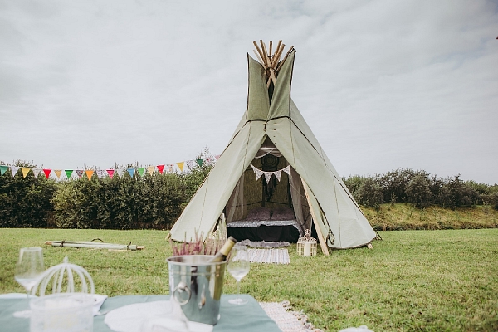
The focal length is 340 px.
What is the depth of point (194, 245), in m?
1.209
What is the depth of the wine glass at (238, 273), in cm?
143.8
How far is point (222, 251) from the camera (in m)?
1.092
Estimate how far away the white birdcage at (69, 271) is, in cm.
101.6
